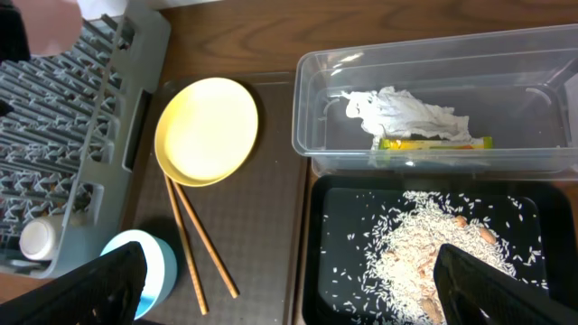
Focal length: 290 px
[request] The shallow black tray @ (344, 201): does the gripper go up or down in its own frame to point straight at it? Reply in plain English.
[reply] For pointing at the shallow black tray @ (344, 201), the required vertical shift in gripper coordinates is down.
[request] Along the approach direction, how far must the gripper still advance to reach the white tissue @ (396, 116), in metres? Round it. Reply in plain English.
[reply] Moving straight along its axis, the tool tip reaches the level of the white tissue @ (396, 116) after 0.30m.
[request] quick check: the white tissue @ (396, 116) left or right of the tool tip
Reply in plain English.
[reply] Aligning the TCP with the white tissue @ (396, 116) requires a shift to the right.
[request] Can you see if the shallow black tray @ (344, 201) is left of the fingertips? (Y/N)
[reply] N
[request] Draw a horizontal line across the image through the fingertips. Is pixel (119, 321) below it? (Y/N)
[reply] Y.
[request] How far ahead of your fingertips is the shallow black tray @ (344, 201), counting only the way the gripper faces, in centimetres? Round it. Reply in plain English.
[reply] Projected onto the approach axis, the distance from the fingertips to the shallow black tray @ (344, 201) comes to 26cm.
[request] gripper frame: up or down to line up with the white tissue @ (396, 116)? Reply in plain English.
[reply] For pointing at the white tissue @ (396, 116), the required vertical shift in the gripper's own frame is down.
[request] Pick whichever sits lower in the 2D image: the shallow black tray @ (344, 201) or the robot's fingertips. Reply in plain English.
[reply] In the 2D image, the robot's fingertips appear lower than the shallow black tray @ (344, 201).
